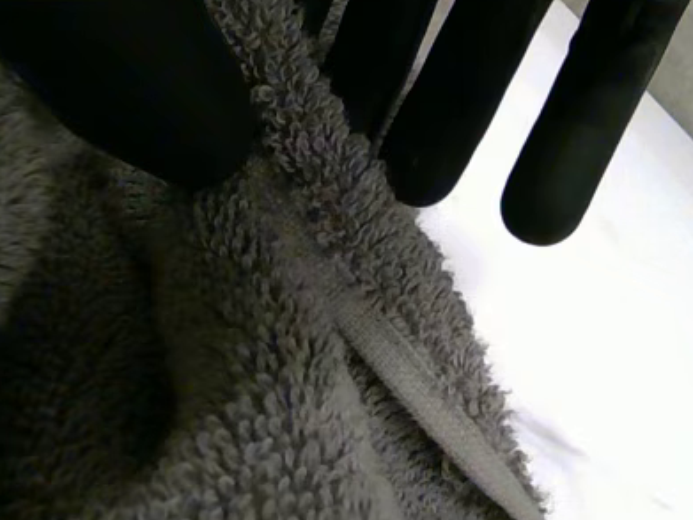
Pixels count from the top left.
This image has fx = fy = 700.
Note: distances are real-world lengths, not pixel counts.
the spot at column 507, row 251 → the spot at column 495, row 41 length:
13.6 centimeters
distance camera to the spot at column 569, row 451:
20.7 centimeters
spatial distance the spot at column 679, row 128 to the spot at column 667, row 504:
47.3 centimeters
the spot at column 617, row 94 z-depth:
12.2 centimeters
